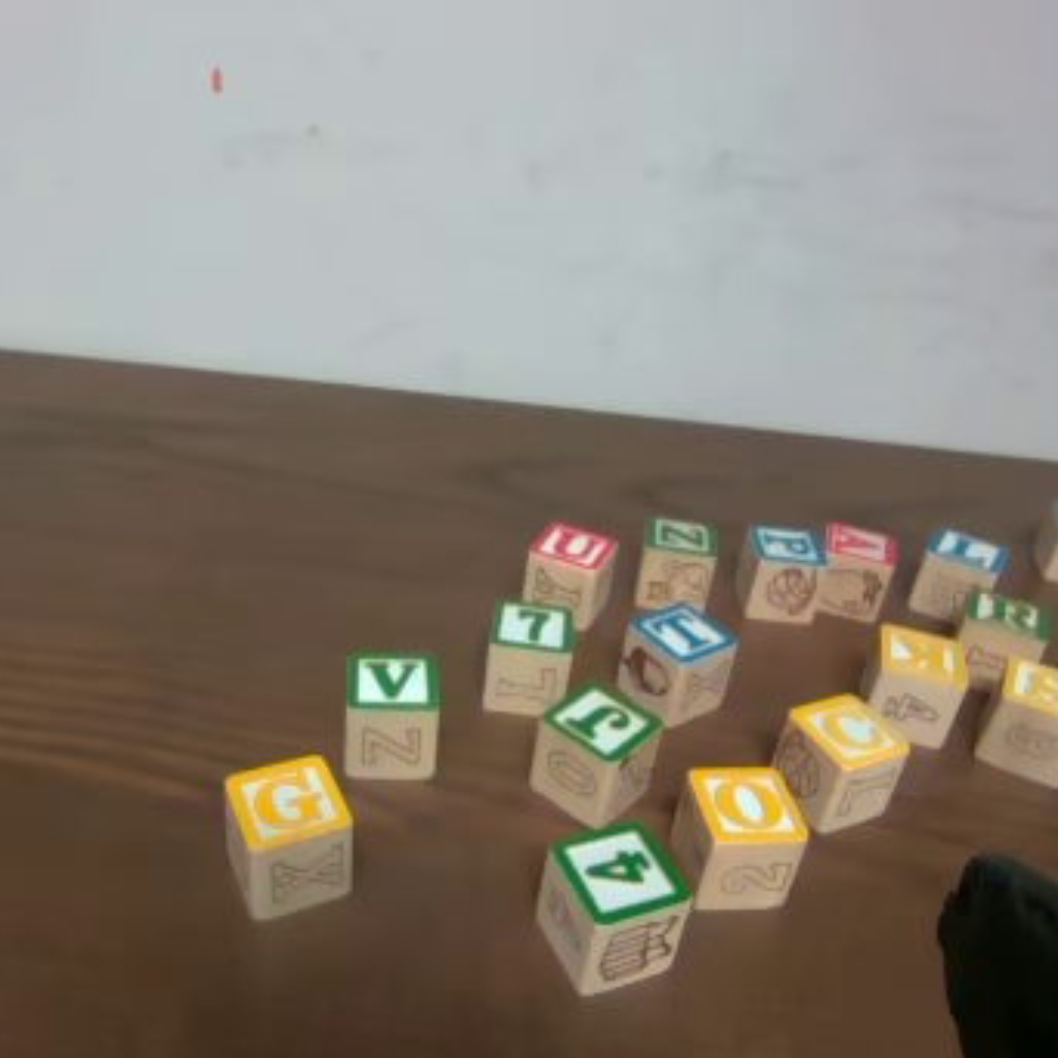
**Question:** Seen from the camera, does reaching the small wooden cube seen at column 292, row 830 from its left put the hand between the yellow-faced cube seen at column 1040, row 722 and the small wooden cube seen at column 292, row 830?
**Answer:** no

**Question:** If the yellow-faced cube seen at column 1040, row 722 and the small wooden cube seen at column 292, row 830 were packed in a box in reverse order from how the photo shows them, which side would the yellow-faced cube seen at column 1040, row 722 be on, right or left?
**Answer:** left

